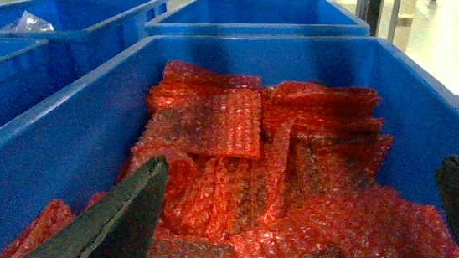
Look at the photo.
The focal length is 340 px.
which way to nudge the arm for the red bags at [272, 141], left or right It's left for the red bags at [272, 141].
How far forward is the red bags at [272, 141], measured from the fingertips along where the gripper points? Close to 21.3 cm.
